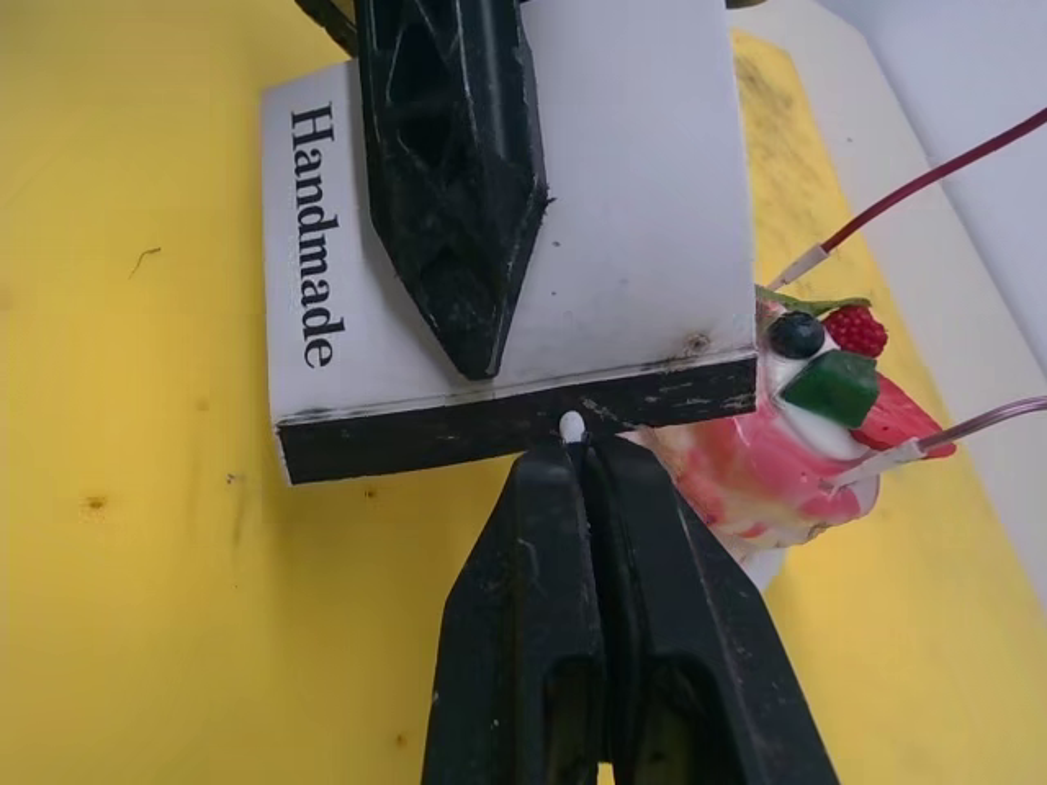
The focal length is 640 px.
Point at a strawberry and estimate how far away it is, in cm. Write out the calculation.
Pixel: (853, 326)
Edges: (840, 310), (876, 356)
Size in pixels = sqrt((876 - 840)**2 + (356 - 310)**2) = 58 px
Physical size ~ 1.7 cm
Depth = focal length * physical size / size in pixels = 640 * 1.7 / 58 = 18.8 cm
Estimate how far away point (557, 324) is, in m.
0.104
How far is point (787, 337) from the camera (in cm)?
18.0
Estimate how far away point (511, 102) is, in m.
0.099
